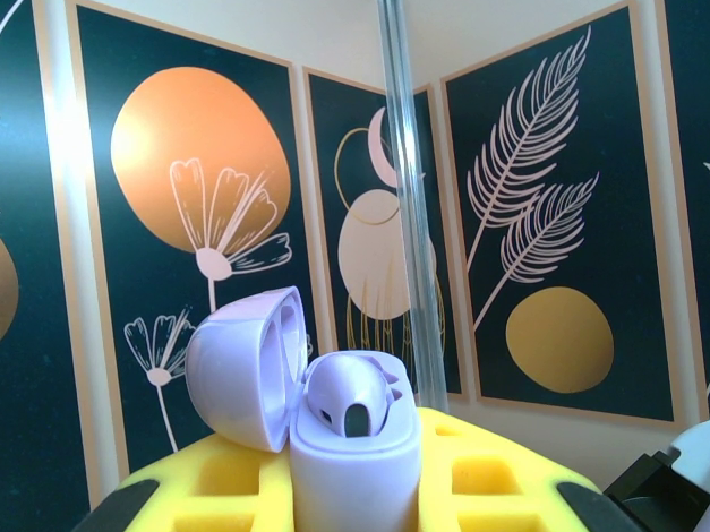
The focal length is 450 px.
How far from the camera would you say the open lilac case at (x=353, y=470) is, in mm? About 59 mm.
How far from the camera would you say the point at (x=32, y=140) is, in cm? About 47.0 cm.
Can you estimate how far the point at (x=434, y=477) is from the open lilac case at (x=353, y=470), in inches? About 0.5 in.
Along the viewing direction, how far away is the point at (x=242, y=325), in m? About 0.069 m.
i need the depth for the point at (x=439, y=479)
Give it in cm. About 6.4 cm.
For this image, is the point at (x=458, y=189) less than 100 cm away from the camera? Yes.
